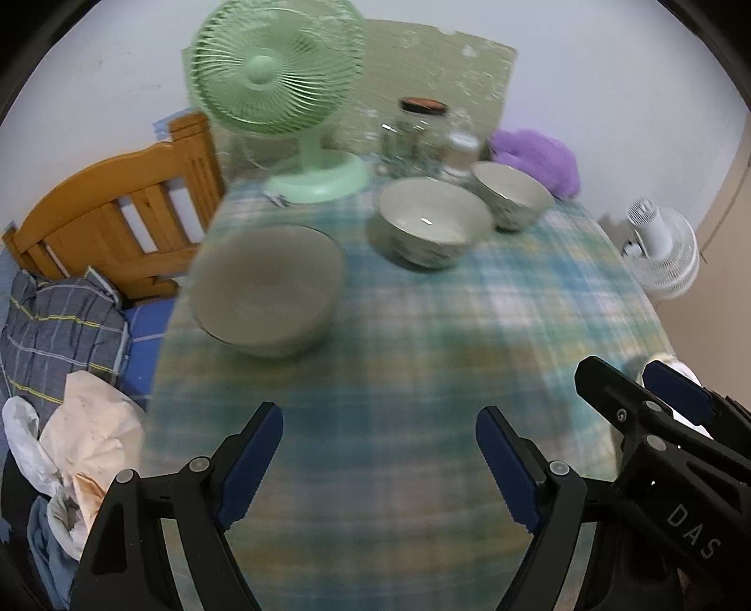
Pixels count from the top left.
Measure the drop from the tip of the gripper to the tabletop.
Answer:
Roughly 0.099 m
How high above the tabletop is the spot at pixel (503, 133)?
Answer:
Roughly 0.091 m
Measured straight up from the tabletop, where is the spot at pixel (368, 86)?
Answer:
Roughly 0.143 m
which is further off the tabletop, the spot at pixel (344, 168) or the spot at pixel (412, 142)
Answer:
The spot at pixel (412, 142)
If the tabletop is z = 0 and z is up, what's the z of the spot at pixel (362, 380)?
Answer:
Roughly 0.000 m
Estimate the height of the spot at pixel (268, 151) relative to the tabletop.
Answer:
Roughly 0.021 m
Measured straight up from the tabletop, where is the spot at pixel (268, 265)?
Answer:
Roughly 0.048 m
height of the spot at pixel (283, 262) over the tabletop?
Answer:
Roughly 0.049 m
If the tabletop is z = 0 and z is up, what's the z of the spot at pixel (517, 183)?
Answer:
Roughly 0.055 m
